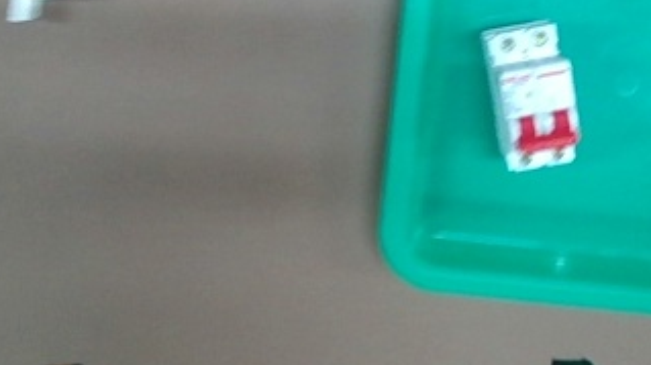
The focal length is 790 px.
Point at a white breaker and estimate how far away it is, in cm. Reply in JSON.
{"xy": [535, 105], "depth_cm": 40.7}
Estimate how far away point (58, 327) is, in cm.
50.7
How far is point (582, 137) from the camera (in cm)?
47.3
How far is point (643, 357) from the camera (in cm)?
50.0
